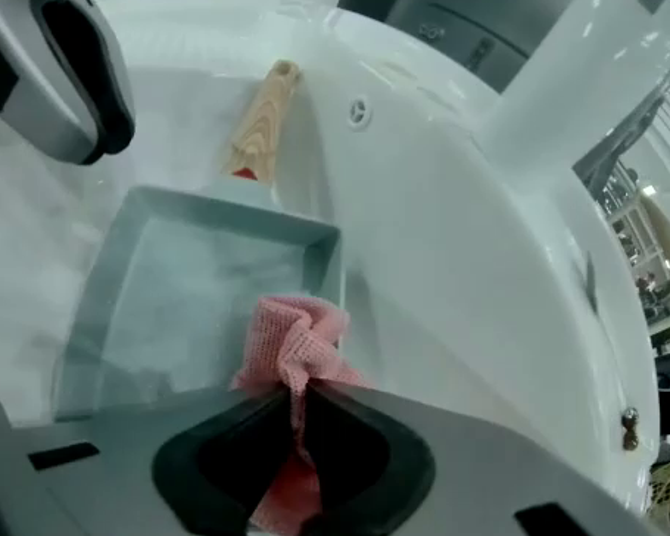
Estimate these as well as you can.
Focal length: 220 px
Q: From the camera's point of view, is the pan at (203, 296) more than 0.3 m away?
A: no
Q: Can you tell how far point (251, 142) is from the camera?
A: 0.146 m
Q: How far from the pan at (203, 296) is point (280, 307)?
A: 0.070 m
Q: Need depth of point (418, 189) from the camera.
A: 0.130 m
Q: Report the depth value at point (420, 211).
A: 0.131 m
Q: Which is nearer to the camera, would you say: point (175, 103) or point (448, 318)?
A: point (448, 318)
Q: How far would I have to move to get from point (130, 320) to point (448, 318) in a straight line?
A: 0.208 m
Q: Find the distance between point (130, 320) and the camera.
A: 0.114 m
